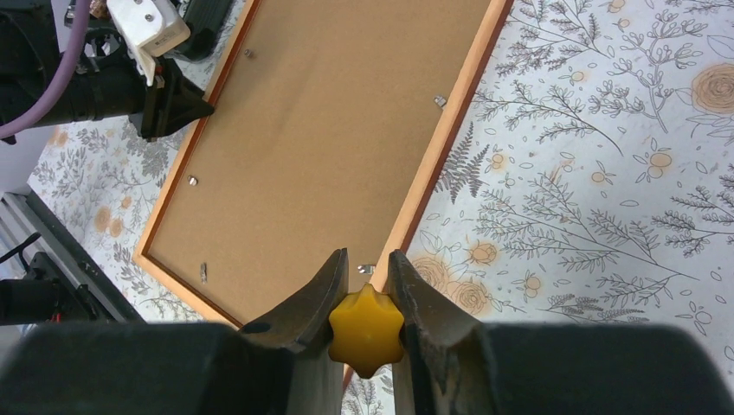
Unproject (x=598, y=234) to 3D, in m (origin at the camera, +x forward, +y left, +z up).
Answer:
(0.283, -0.174, -0.018)

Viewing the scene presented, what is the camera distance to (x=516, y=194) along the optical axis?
0.314 meters

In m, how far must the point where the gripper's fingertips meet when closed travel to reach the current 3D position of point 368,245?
0.202

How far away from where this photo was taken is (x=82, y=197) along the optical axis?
0.589 metres

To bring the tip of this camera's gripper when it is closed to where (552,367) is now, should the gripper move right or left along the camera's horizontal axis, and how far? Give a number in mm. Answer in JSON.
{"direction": "right", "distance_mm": 16}

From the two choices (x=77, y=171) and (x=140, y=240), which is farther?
(x=77, y=171)

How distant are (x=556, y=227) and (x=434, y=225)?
100mm

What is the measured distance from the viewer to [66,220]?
0.596 meters

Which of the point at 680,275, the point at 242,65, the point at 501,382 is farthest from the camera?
the point at 242,65

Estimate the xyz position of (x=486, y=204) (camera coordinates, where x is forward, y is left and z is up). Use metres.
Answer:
(0.323, -0.100, 0.006)

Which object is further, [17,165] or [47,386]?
[17,165]

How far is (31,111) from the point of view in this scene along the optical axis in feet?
0.974

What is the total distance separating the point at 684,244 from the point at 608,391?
30.6 cm

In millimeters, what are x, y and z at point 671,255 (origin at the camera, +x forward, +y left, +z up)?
(262, -212, -31)

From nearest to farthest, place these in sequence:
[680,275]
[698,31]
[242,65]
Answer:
1. [680,275]
2. [698,31]
3. [242,65]

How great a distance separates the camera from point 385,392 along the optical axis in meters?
0.327

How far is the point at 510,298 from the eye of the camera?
0.300 m

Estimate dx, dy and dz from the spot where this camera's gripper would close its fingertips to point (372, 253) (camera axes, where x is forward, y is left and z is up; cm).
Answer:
(19.8, -0.3, -2.1)

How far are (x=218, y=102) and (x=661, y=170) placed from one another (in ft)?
1.562

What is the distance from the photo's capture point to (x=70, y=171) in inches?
24.46

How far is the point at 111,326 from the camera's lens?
34 millimetres

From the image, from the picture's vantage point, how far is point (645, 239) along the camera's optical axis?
0.885ft

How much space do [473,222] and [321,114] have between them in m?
0.200

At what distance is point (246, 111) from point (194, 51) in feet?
0.439

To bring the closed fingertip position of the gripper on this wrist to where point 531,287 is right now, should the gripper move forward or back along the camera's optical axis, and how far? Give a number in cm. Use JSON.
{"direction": "forward", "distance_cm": 14.6}

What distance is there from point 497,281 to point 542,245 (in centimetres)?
4.6

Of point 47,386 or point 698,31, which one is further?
point 698,31
